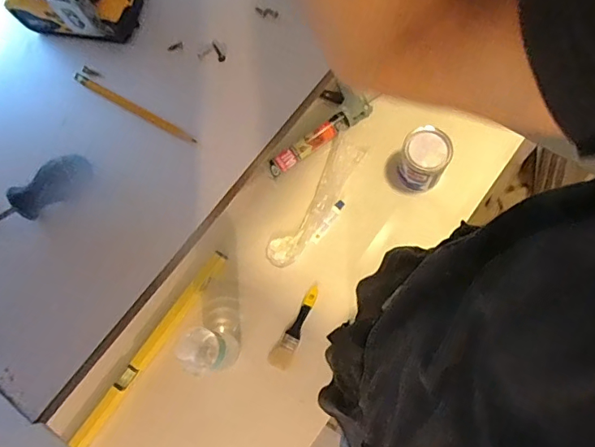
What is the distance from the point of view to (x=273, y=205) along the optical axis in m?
1.033

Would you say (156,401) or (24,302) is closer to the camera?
(24,302)

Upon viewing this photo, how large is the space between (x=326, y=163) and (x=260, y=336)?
0.399m

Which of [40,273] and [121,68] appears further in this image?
[121,68]

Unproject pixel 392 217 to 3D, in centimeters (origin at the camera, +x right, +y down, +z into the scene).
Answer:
(21.2, -1.4, 101.9)

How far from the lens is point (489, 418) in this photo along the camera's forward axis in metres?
0.231

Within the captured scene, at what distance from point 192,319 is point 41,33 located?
0.654 metres

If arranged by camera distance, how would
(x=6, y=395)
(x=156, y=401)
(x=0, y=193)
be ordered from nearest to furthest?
(x=6, y=395), (x=0, y=193), (x=156, y=401)

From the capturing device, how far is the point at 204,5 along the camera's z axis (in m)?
0.460

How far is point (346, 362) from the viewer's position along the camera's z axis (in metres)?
0.505

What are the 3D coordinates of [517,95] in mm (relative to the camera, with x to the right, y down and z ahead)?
(105, -61, 215)

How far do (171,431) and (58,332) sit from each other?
0.625 metres

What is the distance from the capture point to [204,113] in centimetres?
44.4

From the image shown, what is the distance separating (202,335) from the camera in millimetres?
808

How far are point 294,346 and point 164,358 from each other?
0.268 meters

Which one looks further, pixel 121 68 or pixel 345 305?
pixel 345 305

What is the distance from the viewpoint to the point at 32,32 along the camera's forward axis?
0.457 meters

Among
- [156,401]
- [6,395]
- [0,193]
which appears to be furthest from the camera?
[156,401]

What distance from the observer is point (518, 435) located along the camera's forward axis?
20.9 centimetres

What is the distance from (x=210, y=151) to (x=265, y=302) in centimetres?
59.5

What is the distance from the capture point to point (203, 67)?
44.8 centimetres

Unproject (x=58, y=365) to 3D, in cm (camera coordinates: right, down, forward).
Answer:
(-19.3, 11.5, 38.7)

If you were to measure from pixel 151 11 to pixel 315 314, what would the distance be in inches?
26.17
